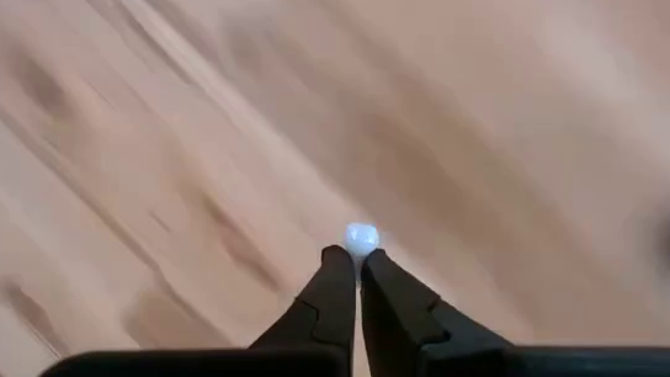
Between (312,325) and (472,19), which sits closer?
(312,325)

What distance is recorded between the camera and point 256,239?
0.177 m

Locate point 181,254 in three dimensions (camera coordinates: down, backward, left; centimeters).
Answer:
(3.1, -18.7, 7.3)

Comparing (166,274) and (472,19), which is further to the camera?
(166,274)

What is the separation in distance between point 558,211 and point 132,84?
0.186m

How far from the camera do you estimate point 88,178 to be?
19.1 centimetres

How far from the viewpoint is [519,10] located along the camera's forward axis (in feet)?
0.469

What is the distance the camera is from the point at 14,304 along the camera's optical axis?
0.703 feet

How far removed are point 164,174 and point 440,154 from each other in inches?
4.83

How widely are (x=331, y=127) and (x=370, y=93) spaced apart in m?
0.020

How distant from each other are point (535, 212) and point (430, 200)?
0.039 m

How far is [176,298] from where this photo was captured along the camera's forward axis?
0.191 m

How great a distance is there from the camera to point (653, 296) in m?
0.147

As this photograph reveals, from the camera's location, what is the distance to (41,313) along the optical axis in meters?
0.211

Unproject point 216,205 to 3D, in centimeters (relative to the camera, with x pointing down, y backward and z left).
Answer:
(0.8, -17.9, 5.4)

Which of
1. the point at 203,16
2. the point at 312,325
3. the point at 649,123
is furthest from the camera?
the point at 203,16

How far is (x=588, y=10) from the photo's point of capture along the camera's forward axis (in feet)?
0.455
